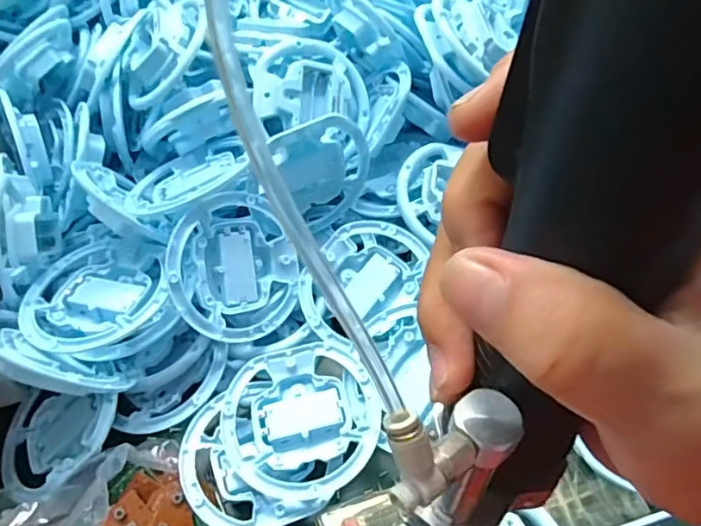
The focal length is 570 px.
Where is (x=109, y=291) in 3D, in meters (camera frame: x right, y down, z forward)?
(-0.173, 0.021, 0.407)

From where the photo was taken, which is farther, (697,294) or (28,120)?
(28,120)

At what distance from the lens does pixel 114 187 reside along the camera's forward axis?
44.2 cm

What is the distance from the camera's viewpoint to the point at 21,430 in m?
0.411

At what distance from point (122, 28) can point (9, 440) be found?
334mm

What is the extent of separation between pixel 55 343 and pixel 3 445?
0.105 meters

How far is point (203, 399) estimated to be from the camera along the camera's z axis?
40.2 centimetres

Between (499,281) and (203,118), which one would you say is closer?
(499,281)

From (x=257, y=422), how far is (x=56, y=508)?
0.421ft

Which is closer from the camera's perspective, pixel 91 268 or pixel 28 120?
pixel 91 268

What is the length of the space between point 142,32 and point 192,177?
14.0 centimetres

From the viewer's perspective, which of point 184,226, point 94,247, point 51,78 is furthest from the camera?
point 51,78

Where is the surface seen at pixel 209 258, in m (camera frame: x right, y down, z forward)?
(-0.103, -0.003, 0.411)

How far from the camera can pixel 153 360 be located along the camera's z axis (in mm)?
410

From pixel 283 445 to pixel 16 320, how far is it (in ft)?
0.651

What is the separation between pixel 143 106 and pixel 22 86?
0.357ft

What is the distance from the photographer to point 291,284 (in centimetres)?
43.2

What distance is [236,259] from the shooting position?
0.413 meters

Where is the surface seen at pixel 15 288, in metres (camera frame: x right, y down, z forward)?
(-0.235, 0.018, 0.398)

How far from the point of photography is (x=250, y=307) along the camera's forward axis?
419mm

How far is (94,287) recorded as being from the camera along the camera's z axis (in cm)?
40.8

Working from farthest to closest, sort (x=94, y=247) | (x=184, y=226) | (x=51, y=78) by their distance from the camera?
1. (x=51, y=78)
2. (x=94, y=247)
3. (x=184, y=226)

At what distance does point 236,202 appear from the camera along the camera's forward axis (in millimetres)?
408
